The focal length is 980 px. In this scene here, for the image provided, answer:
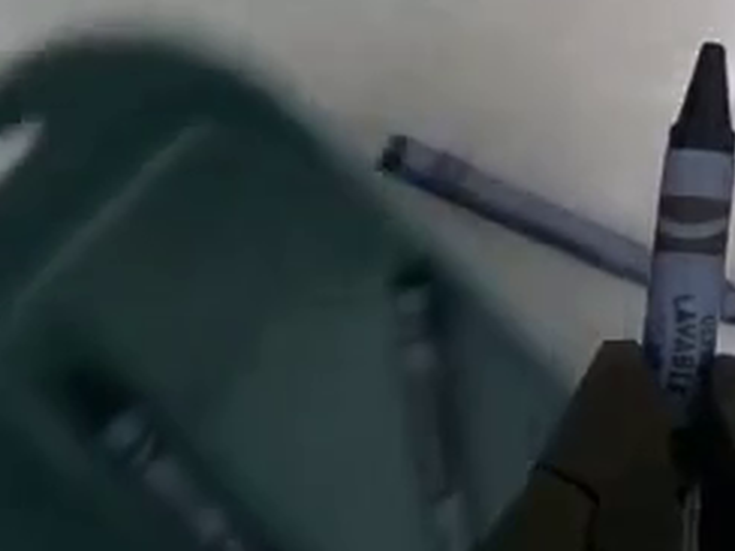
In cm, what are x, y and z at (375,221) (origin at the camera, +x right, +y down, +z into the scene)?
(0.2, -1.1, 20.3)

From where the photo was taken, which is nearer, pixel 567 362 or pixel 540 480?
pixel 540 480

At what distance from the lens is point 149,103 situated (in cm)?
19.5

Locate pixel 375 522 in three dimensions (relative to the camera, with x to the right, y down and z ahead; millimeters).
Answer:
(3, 52, 212)

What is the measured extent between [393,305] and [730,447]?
132 mm

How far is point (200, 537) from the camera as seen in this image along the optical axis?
21.5cm

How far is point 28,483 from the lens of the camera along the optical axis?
211 mm

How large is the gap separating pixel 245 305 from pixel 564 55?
83 millimetres

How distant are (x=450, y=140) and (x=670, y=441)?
0.13 m

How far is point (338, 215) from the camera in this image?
0.20m

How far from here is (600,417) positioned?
0.267 feet

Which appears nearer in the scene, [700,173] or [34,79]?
[700,173]

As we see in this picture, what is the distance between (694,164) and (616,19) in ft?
0.34

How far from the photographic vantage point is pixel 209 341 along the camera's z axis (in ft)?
0.69

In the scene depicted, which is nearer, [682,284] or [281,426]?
[682,284]

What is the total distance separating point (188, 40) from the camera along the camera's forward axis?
20.1 centimetres

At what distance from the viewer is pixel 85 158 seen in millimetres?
203

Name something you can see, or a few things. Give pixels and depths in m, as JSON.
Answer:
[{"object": "dark teal plastic tray", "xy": [155, 398], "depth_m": 0.214}, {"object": "slim blue wax crayon", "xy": [685, 248], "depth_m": 0.096}]
